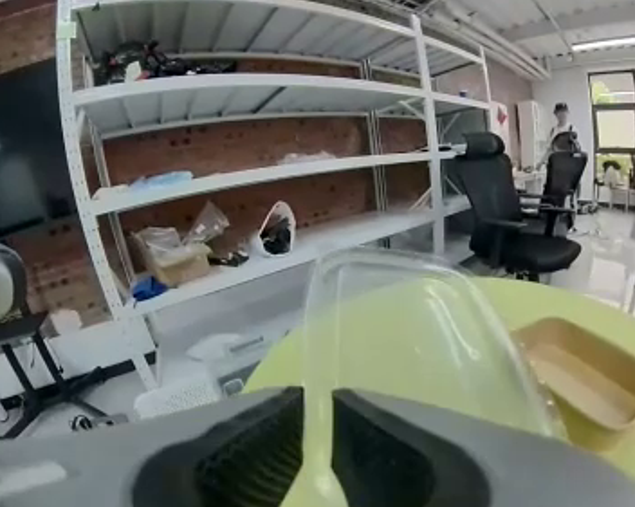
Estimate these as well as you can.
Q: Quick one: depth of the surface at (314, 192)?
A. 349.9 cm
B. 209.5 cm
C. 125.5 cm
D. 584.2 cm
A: B.
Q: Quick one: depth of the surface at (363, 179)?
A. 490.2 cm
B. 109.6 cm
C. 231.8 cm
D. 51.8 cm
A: C.
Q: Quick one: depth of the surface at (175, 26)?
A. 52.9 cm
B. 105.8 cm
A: B.
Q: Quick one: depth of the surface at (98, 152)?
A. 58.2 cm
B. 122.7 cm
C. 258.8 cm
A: B.
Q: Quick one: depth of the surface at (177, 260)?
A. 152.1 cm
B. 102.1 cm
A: B.
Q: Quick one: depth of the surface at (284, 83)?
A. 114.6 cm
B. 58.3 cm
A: A.
